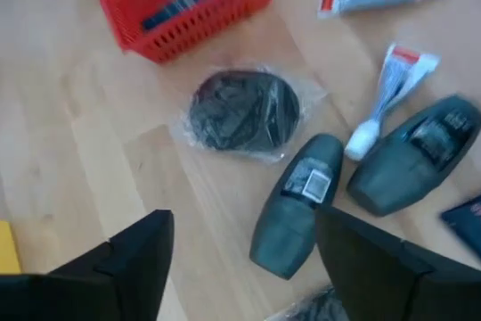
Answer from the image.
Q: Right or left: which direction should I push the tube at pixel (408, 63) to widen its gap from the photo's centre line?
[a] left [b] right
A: [b]
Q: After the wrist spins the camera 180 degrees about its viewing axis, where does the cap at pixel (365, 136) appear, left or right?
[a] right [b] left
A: [b]
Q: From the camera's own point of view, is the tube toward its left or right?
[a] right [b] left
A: [a]
